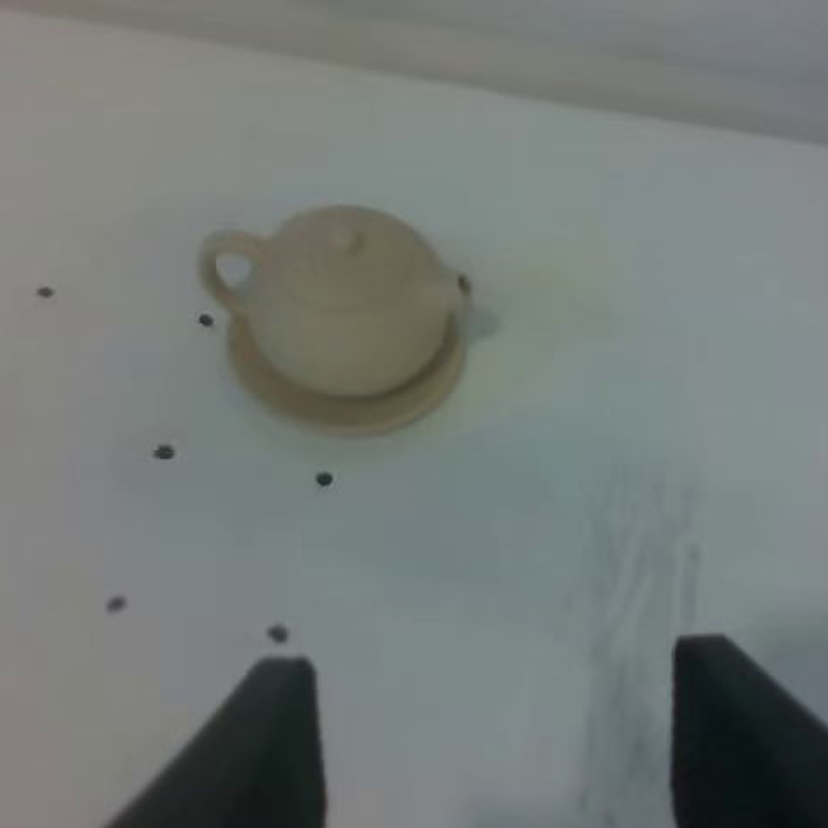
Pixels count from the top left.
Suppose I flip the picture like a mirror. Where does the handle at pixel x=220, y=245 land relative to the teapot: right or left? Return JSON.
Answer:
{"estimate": "right"}
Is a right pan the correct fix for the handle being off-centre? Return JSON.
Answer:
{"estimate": "no"}
